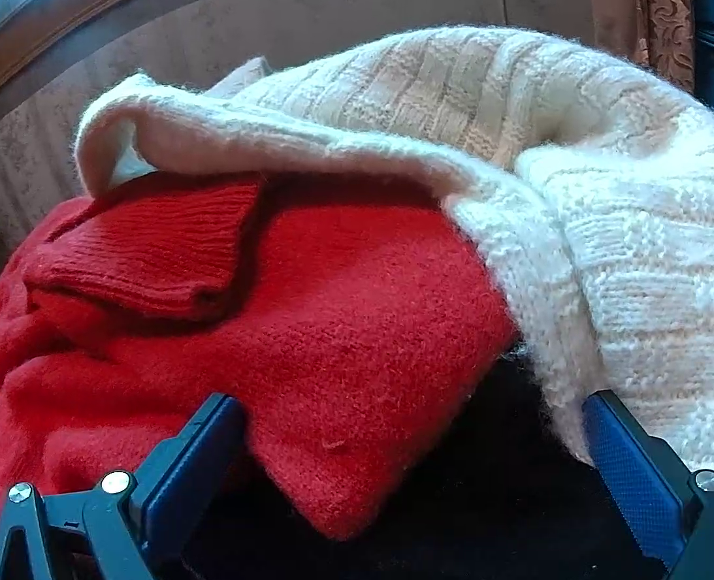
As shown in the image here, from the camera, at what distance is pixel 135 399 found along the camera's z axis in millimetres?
112

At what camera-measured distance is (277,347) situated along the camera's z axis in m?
0.11

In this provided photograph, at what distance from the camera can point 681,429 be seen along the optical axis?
3.23 inches

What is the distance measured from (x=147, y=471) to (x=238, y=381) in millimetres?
40

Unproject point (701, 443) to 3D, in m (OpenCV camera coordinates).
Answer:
(0.096, 0.047, 0.076)

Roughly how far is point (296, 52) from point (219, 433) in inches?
23.33

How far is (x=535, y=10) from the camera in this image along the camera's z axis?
1.670 ft

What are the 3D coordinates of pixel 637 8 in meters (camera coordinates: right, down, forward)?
(0.437, -0.456, 0.402)

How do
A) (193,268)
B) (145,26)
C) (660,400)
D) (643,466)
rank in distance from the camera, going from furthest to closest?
(145,26), (193,268), (660,400), (643,466)

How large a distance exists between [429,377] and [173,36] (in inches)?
25.22

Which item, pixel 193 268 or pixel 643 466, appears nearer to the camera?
pixel 643 466

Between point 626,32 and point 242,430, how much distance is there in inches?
29.67

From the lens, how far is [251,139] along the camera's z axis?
0.13 metres

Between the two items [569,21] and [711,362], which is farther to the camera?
[569,21]

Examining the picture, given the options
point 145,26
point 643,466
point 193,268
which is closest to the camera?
point 643,466

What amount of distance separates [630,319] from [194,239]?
0.14 metres

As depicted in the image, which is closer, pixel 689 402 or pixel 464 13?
pixel 689 402

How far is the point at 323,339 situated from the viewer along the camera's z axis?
104mm

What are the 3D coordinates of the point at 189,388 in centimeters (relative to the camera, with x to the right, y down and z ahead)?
(-5.1, 3.0, 11.1)

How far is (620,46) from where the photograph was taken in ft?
1.57

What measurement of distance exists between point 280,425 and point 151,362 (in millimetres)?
50

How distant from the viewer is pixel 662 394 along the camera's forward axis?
88 millimetres

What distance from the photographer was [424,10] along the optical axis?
0.51 m
